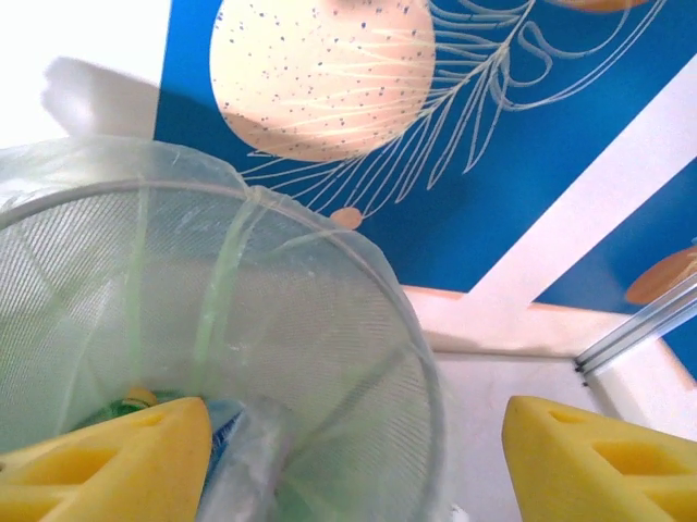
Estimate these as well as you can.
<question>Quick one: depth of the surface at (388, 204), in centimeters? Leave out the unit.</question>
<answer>43.8</answer>
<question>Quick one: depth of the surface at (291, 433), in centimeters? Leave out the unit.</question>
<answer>39.7</answer>
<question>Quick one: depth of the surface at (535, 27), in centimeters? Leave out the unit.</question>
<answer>32.6</answer>
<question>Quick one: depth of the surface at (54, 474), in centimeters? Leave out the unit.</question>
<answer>6.8</answer>
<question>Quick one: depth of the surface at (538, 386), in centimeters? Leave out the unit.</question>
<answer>72.0</answer>
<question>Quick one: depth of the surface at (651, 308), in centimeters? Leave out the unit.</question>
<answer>73.0</answer>
